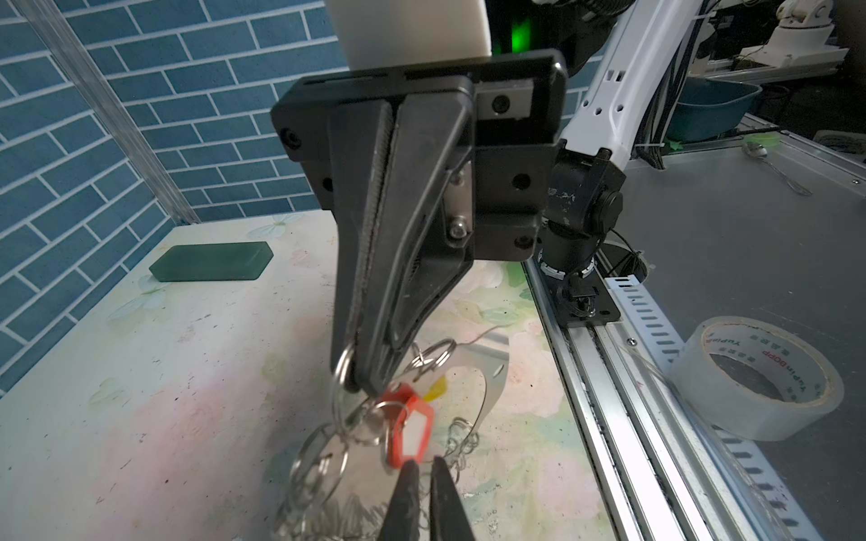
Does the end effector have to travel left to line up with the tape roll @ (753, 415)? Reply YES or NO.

NO

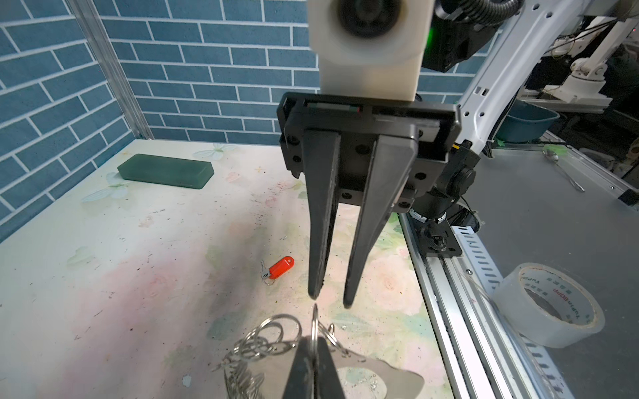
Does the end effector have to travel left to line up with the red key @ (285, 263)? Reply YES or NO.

YES

